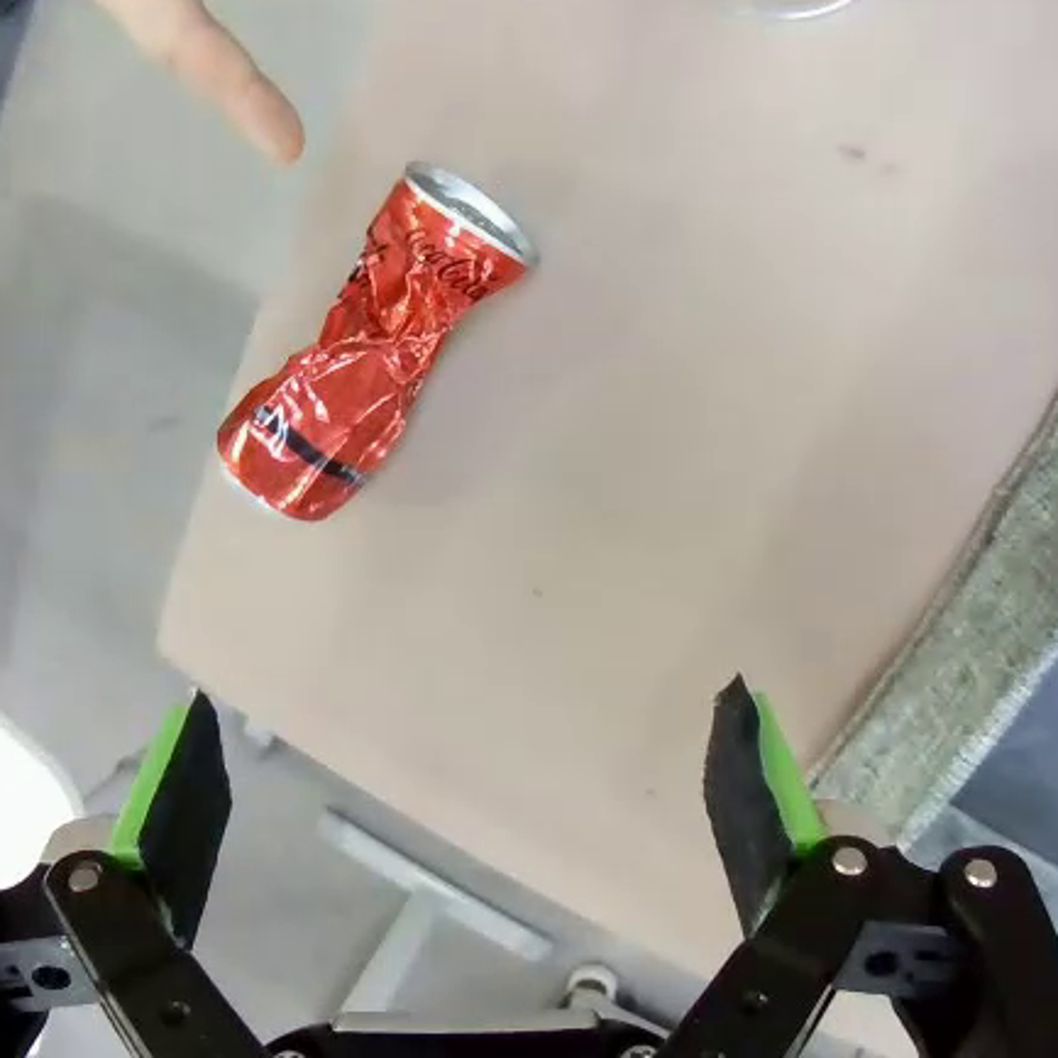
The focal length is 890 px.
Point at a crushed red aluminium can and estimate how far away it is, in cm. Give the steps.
Pixel: (316, 428)
Edge pixels: (257, 498), (485, 195)
Apparent span = sqrt((485 - 257)**2 + (498 - 195)**2) = 379 px
Actual span ~ 13.1 cm
Depth = focal length * actual span / apparent span = 890 * 13.1 / 379 = 30.8 cm
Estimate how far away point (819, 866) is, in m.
0.094
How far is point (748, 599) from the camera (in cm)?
30.4
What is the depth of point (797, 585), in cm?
29.7
